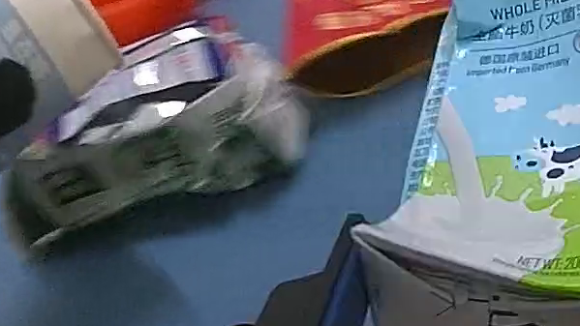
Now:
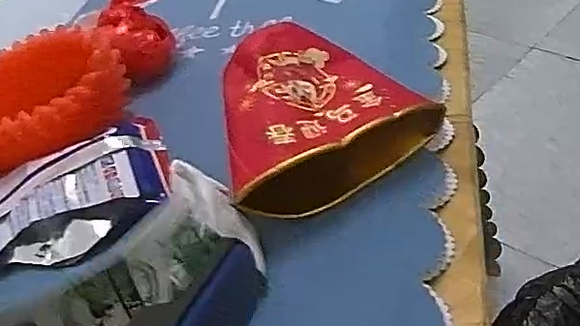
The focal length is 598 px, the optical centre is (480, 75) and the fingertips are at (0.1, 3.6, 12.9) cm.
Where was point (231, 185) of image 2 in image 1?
[283, 64]
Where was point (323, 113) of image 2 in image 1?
[372, 6]
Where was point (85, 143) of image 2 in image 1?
[162, 34]
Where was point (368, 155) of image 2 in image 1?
[411, 47]
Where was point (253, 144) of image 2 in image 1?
[305, 28]
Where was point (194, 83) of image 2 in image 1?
out of view
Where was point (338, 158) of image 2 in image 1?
[381, 45]
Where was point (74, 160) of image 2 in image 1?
[151, 48]
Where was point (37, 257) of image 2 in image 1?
[107, 136]
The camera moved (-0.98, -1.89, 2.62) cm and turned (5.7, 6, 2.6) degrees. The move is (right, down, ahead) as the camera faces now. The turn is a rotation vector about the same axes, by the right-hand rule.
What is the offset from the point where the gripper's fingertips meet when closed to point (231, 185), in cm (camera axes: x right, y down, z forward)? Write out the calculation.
In image 1: (283, 64)
Lens distortion: too large to triangulate
Depth by eye: about 20.9 cm
Right of the camera: about -9.4 cm
Down from the camera: about 4.1 cm
Offset = (right, down, depth) - fingertips = (-9.4, 4.1, 20.9) - (0.1, 3.6, 12.9) = (-9.5, 0.5, 8.0) cm
Is that point where the fingertips would close? no
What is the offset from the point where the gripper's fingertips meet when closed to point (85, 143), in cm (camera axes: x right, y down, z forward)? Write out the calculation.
In image 1: (162, 34)
Lens distortion: too large to triangulate
Depth by eye: about 23.9 cm
Right of the camera: about -18.9 cm
Down from the camera: about 3.3 cm
Offset = (right, down, depth) - fingertips = (-18.9, 3.3, 23.9) - (0.1, 3.6, 12.9) = (-19.0, -0.3, 11.0) cm
Is that point where the fingertips would close? no
